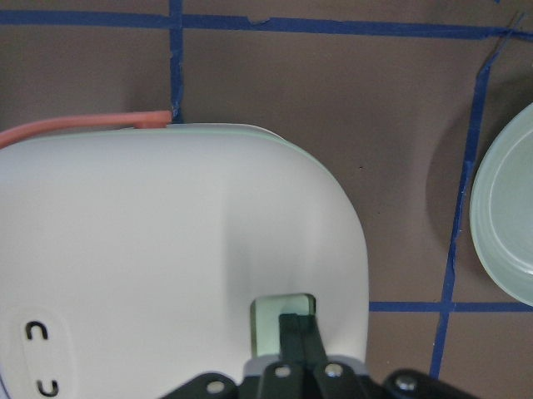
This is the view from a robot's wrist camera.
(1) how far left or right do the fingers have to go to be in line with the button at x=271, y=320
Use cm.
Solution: left by 1.1 centimetres
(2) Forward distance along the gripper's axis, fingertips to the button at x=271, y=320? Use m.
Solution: approximately 0.011 metres
